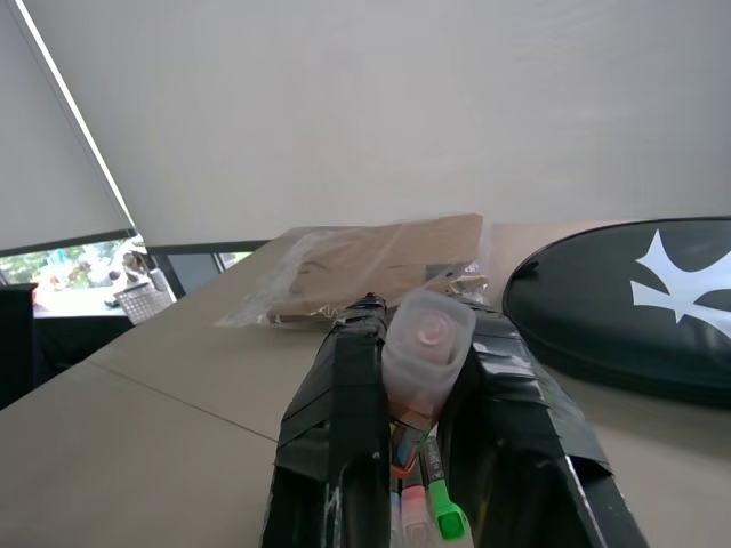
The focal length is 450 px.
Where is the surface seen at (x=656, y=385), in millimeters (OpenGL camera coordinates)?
(167, -63, -251)

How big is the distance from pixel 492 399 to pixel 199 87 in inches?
34.95

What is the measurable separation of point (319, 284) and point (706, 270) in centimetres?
30.9

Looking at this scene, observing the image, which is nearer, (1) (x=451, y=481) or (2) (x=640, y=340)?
(1) (x=451, y=481)

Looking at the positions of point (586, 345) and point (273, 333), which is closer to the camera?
point (586, 345)

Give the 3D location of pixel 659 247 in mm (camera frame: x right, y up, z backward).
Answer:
(240, 22, -357)

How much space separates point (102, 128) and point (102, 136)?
0.022 meters

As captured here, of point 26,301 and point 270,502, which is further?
point 26,301

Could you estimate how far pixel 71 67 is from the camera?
967mm

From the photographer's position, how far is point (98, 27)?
86.6 centimetres

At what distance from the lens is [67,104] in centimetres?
104.7

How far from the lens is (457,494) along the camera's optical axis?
0.068 meters

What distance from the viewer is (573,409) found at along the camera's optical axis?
6.1 centimetres

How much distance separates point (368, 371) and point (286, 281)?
41.6 cm

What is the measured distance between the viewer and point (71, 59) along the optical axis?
37.52 inches

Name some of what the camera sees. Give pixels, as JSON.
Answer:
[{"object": "black pen", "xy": [433, 459]}]

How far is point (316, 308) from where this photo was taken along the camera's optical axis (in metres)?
0.410

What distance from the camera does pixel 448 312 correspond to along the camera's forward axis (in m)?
0.069
